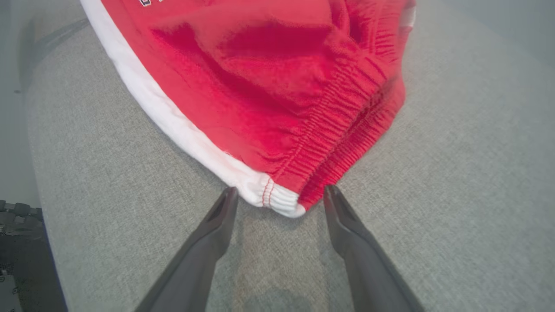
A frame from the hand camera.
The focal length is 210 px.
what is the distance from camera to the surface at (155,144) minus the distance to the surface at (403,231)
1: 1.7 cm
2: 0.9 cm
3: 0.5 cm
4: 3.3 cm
4
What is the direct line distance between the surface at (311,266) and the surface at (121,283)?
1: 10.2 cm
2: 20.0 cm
1
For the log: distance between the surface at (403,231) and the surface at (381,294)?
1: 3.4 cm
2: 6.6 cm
2
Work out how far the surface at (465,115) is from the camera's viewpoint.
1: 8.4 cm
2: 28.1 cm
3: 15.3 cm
3
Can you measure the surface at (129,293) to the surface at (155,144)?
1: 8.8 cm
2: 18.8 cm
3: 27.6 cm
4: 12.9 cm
1
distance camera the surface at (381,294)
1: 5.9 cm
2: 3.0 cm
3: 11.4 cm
1
